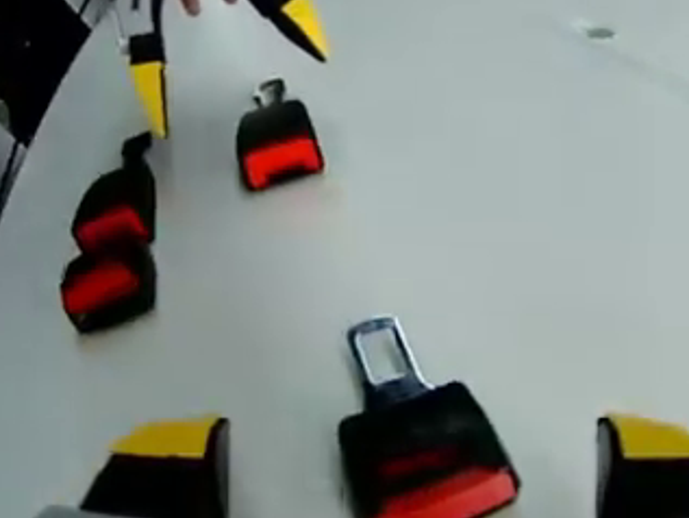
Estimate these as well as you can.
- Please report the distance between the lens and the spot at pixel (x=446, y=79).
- ~342 millimetres
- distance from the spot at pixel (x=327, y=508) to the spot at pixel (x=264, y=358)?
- ~73 millimetres
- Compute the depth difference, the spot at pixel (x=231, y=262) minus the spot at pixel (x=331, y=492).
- ~90 millimetres
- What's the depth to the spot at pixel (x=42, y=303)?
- ~248 millimetres
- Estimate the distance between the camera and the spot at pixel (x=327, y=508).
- ~148 millimetres
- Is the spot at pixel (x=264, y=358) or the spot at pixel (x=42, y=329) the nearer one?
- the spot at pixel (x=264, y=358)
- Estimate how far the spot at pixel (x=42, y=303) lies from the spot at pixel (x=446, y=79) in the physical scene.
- ~340 millimetres
